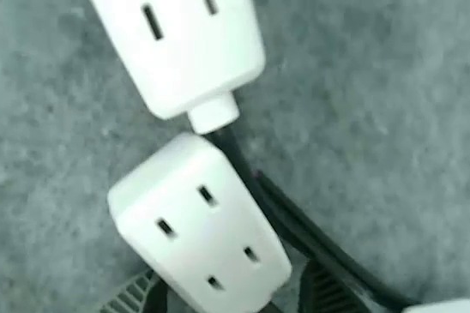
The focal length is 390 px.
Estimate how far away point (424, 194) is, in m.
0.137
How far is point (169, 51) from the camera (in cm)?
7.5
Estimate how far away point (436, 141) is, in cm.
13.2
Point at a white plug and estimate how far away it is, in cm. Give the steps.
Pixel: (188, 51)
Edge pixels: (125, 66), (263, 66)
Span in pixels = 263 - 125 = 138 px
Physical span ≈ 2.9 cm
Distance = focal length × physical span / span in pixels = 390 × 2.9 / 138 = 8.2 cm
